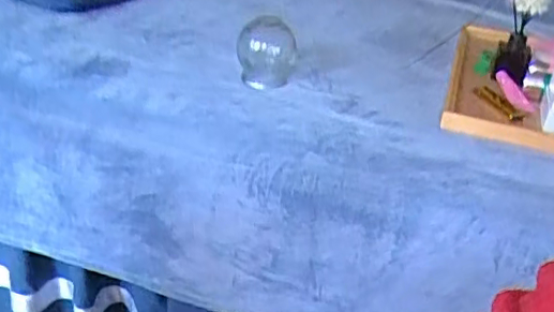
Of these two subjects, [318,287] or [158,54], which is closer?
[318,287]

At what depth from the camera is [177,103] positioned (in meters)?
0.672

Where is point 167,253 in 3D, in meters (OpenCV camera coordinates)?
(-0.129, 0.115, 0.719)

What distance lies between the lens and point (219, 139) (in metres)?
0.653

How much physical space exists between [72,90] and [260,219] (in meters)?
0.252

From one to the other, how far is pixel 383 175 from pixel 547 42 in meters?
0.394

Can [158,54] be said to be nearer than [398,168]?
No

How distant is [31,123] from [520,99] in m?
0.593

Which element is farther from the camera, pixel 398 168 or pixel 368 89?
pixel 368 89

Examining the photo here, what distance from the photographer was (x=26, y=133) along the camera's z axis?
2.334 feet

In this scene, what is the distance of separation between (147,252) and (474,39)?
0.629 meters

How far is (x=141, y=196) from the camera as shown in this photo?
700 mm

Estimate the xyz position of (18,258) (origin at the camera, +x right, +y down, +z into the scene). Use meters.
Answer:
(-0.355, 0.141, 0.837)

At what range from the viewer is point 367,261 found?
636mm

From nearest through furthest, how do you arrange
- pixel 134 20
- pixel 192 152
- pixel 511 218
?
pixel 511 218 < pixel 192 152 < pixel 134 20

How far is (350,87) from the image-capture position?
75.3 cm

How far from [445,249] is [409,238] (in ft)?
0.115

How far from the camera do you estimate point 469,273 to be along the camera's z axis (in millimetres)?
594

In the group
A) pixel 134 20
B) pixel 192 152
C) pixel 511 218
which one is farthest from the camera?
pixel 134 20

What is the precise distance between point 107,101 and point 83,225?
0.178 metres

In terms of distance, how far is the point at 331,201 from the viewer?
61.7 cm

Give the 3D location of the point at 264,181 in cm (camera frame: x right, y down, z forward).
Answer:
(-1.3, 2.7, 63.6)

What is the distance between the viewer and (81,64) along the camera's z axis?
70.3 cm
